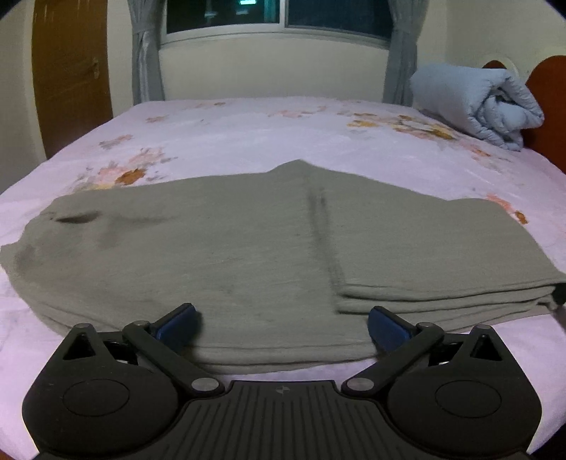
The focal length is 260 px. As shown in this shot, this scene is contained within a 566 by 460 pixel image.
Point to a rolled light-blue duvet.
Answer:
[473, 102]

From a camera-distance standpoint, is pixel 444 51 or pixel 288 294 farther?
pixel 444 51

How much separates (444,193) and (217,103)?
0.987 metres

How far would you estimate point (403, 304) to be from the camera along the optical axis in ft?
0.549

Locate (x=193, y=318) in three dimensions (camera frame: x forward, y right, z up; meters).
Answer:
(0.131, -0.047, -0.038)

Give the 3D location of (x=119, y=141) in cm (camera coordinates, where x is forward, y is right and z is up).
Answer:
(56.0, -42.9, 27.3)

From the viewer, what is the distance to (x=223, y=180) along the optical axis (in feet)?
0.979

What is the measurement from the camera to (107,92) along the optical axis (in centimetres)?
132.6

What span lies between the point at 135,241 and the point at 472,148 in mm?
848

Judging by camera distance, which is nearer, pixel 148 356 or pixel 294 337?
pixel 148 356

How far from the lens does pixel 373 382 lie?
6.2 cm

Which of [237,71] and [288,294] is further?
[237,71]

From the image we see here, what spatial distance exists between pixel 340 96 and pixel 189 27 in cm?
114.4

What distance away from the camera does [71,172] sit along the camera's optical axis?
40.9cm

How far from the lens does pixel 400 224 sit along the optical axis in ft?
0.796

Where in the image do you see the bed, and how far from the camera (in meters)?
(248, 141), 0.483 meters

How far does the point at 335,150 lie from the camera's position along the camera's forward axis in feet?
1.462

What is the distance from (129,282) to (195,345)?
77 mm

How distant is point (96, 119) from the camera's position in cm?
142.7

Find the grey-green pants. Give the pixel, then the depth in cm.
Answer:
(219, 247), 20.6 cm
